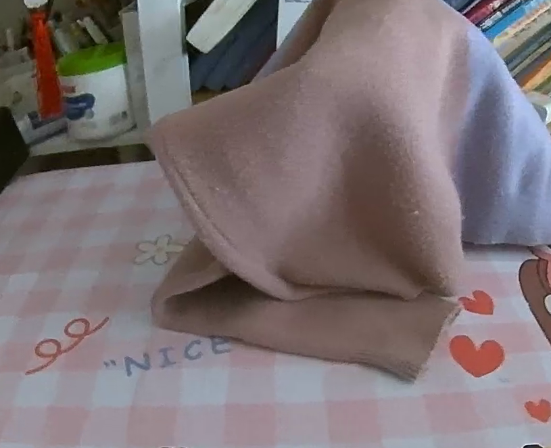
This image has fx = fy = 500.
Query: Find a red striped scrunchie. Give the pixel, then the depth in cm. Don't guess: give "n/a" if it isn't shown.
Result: n/a
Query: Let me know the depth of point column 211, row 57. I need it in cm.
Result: 52.7
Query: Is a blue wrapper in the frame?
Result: no
